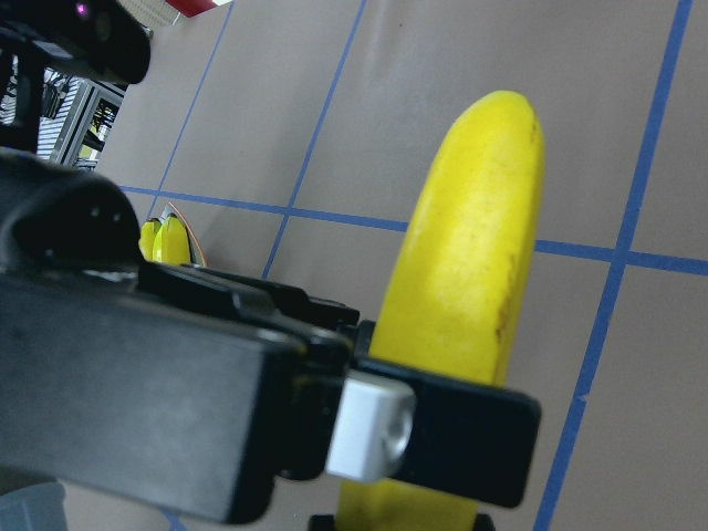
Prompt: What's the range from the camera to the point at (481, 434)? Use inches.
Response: 4.0 inches

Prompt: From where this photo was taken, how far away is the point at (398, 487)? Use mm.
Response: 110 millimetres

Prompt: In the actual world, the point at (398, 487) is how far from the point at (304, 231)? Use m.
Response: 0.519 metres

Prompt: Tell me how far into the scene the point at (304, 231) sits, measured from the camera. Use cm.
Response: 61.8 centimetres

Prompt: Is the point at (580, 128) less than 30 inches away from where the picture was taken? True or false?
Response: true

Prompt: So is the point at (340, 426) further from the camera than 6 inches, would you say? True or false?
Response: false

